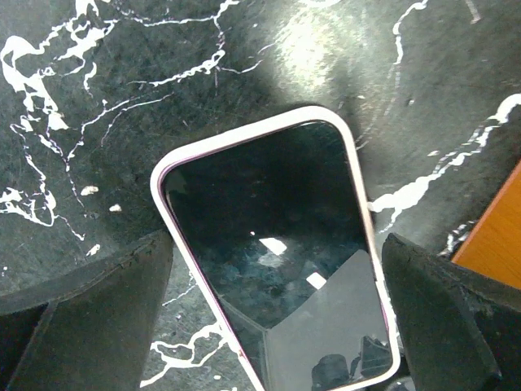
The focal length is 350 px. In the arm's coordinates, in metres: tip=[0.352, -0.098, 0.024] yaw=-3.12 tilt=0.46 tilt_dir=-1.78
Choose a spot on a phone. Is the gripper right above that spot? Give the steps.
Phone: at (257, 189)
Going straight down, the gripper lands at: (275, 240)
Gap right in the picture: about -0.007 m
Gap up in the picture: about 0.027 m
Picture right, in the arm's axes = (cos(yaw), sin(yaw)) = (cos(-3.12), sin(-3.12)) = (-1.000, -0.022)
Picture up, in the arm's axes = (-sin(yaw), cos(yaw)) = (0.022, -1.000)
Move = gap right * picture right + gap up * picture up = -0.007 * (-1.000, -0.022) + 0.027 * (0.022, -1.000) = (0.008, -0.027) m
Goal = tip + move = (0.352, -0.098) + (0.008, -0.027) = (0.360, -0.125) m
Distance to move = sqrt(0.008^2 + (-0.027)^2) = 0.028 m
Lined up (within 0.02 m)? 0.028 >= 0.02, so no
